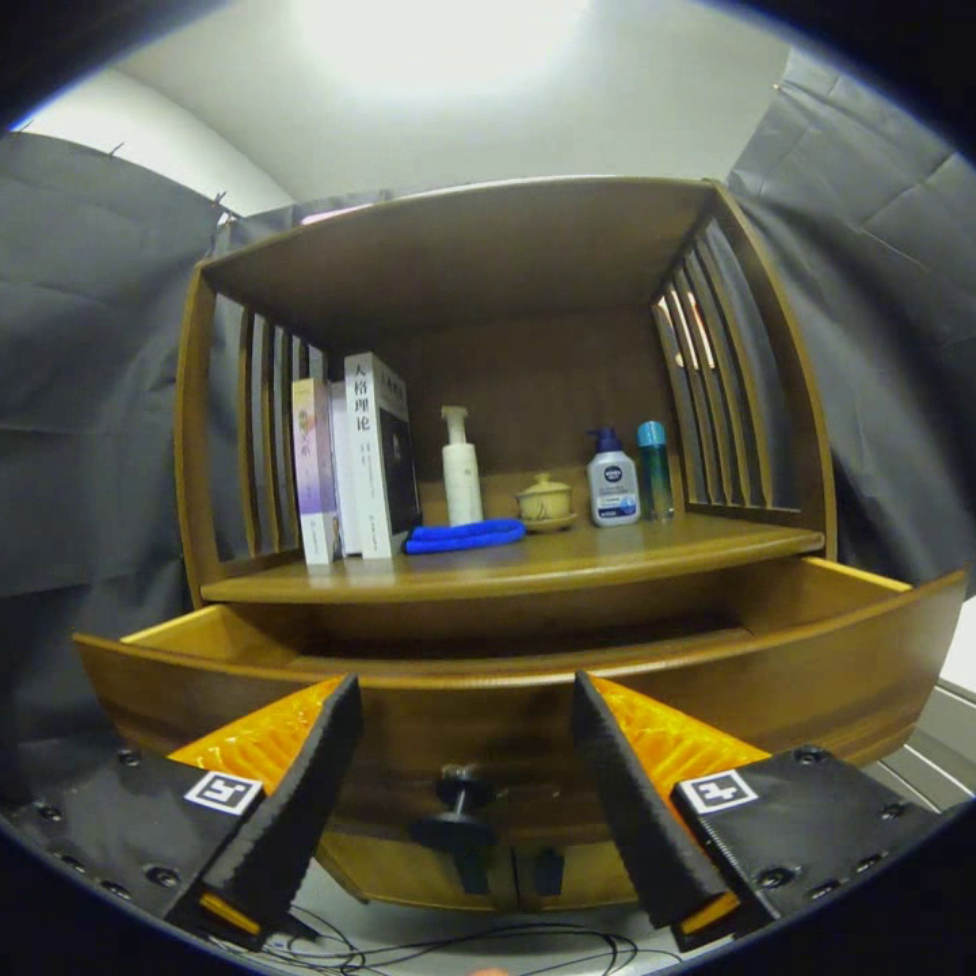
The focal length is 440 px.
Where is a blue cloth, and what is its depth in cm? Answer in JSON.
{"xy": [503, 530], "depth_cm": 50.1}
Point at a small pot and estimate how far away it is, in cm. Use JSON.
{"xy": [546, 499], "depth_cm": 55.5}
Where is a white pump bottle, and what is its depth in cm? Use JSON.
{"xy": [456, 456], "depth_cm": 56.0}
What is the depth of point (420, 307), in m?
0.56
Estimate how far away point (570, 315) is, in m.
0.63
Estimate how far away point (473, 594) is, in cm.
30.8
